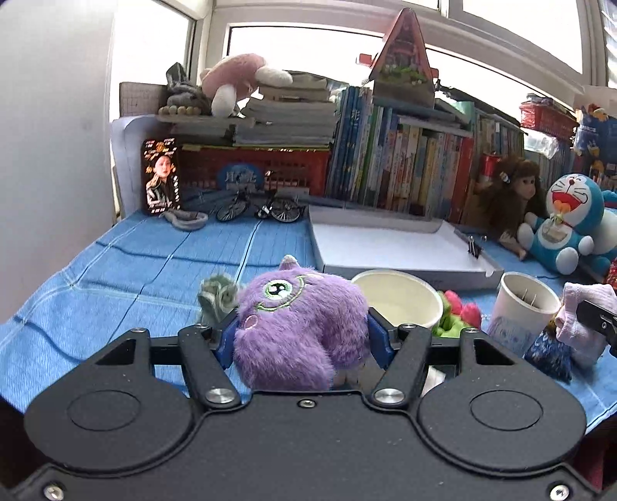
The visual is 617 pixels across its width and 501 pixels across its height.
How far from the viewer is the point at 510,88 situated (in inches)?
26.81

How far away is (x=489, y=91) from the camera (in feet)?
2.29

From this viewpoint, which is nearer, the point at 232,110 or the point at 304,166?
the point at 232,110

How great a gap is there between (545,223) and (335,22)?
0.76m

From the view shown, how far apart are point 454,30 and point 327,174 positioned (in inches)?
24.34

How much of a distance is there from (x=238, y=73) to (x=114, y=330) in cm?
52.7

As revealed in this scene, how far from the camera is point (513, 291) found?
0.832 ft

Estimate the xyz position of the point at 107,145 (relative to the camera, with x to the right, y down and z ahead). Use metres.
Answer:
(-0.344, -0.168, 0.387)

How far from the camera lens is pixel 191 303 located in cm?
30.2

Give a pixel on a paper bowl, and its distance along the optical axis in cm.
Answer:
(401,299), 23.4 cm

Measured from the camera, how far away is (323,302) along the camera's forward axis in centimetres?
12.8

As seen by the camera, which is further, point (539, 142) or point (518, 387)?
point (539, 142)

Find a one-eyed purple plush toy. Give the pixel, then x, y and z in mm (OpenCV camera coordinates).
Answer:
(297, 324), at (-4, 34, 119)

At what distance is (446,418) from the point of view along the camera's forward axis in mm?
48

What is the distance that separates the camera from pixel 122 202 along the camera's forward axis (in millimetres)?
464

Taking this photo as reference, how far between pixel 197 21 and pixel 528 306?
0.95 metres

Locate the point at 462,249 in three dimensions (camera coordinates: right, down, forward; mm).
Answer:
(295, 12, 494)

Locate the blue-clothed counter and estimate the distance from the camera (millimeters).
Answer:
(127, 270), 337 millimeters

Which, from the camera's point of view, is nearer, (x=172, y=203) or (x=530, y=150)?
(x=172, y=203)

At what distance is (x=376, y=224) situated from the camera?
568mm
